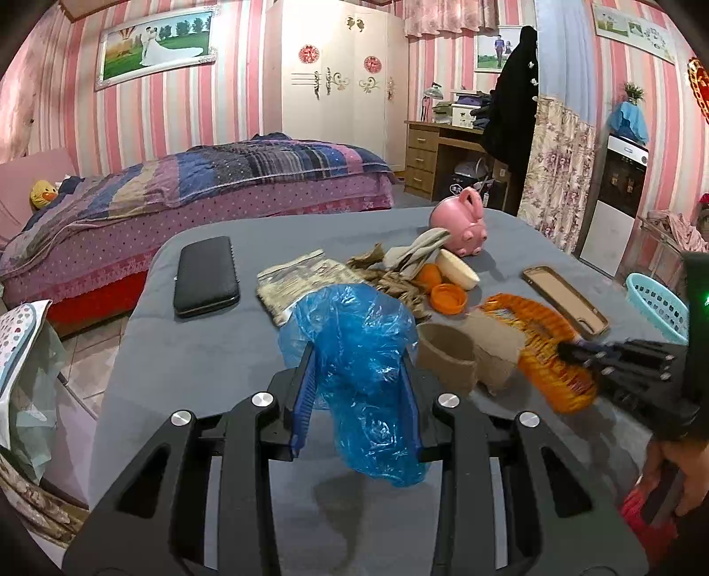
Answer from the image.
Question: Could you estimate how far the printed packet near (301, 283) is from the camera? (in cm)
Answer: 27.3

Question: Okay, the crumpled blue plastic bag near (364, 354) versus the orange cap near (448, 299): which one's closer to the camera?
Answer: crumpled blue plastic bag

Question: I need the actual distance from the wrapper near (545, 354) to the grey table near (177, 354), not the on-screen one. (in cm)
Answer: 32.0

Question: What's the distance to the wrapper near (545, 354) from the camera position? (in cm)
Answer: 17.4

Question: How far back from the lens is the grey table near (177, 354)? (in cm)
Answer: 21.1

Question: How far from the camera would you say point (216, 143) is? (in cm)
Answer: 236.5

